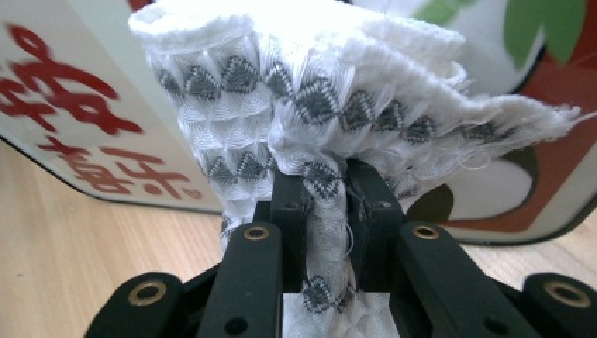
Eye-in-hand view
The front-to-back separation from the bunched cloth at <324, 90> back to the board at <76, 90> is 55 mm.
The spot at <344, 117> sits 80 mm from the camera.
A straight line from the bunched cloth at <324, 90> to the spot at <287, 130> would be 15 mm long.
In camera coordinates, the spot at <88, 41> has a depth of 105 mm.
